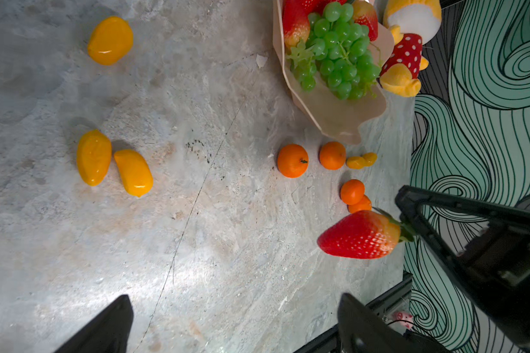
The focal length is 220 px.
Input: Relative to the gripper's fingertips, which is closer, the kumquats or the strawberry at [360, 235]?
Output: The strawberry
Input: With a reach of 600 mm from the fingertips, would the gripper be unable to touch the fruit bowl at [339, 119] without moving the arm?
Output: No
